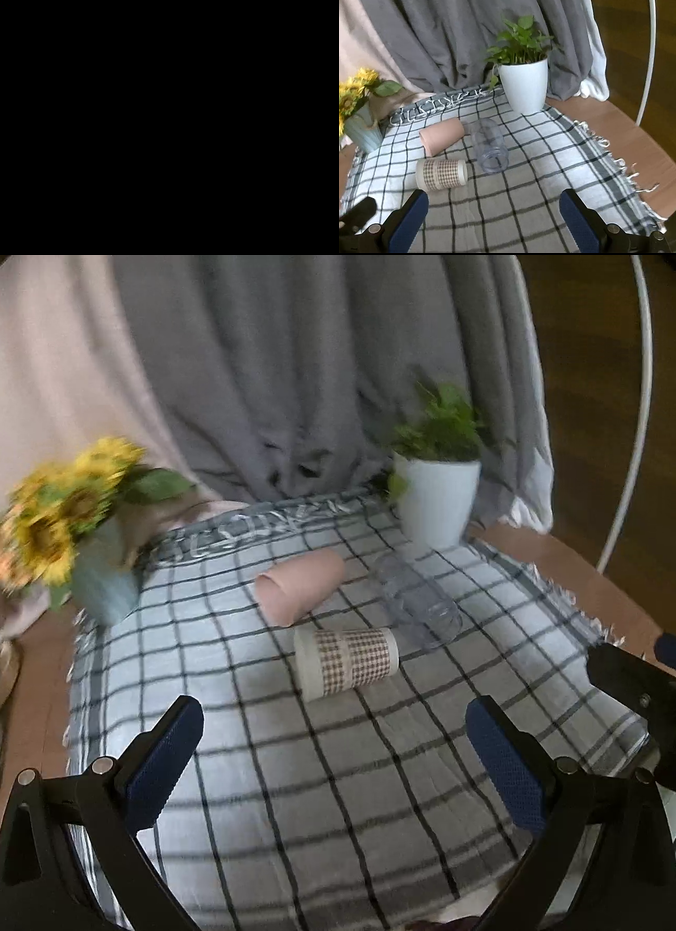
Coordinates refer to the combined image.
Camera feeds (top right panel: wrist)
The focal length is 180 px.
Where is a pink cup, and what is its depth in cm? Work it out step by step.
Position in the image: (442, 136)
Edge pixels: (436, 123), (448, 147)
Size in the image = sqrt((448 - 436)**2 + (147 - 123)**2) = 27 px
Real size ~ 6.8 cm
Distance = focal length * real size / size in the image = 180 * 6.8 / 27 = 45.3 cm
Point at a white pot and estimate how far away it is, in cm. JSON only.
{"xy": [525, 84], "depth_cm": 44.6}
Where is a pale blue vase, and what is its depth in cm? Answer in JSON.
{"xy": [364, 129], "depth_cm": 47.6}
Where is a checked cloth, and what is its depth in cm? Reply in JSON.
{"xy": [521, 233], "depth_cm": 26.2}
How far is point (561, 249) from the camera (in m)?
0.225
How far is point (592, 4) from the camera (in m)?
0.365
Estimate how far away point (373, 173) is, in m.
0.436
